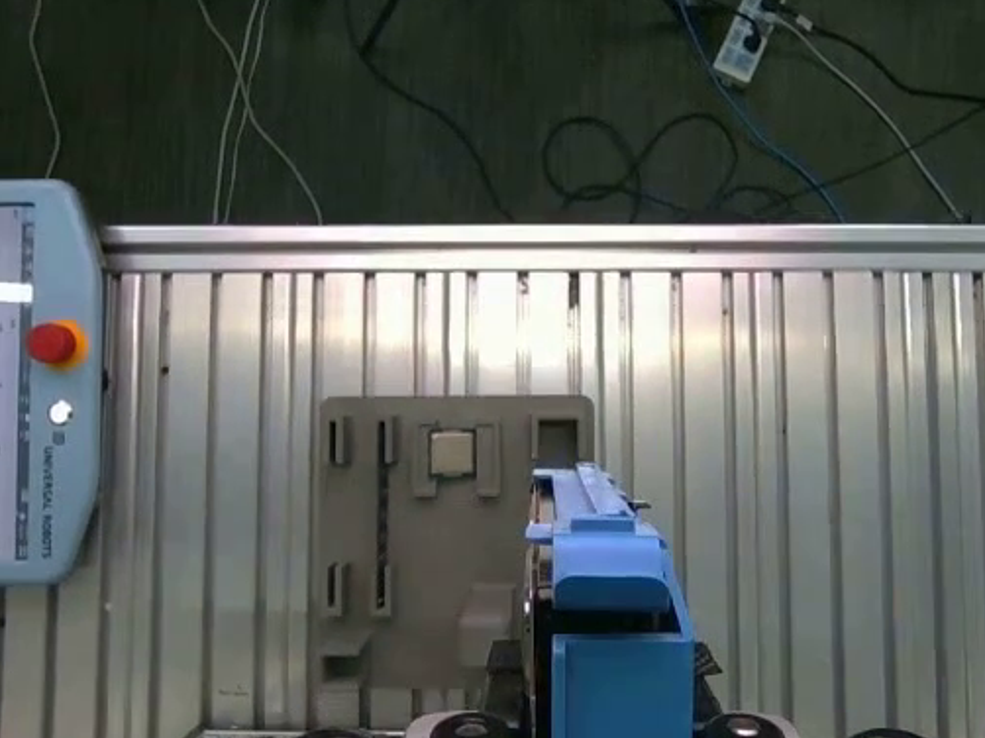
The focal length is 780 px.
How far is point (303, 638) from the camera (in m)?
0.588
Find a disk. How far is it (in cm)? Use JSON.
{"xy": [611, 662], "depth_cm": 11.2}
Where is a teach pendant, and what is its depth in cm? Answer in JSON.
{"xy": [0, 385], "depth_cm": 56.6}
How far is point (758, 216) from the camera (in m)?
1.474
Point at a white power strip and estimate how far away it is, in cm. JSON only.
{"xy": [760, 14], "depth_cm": 146.7}
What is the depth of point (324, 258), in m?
0.609
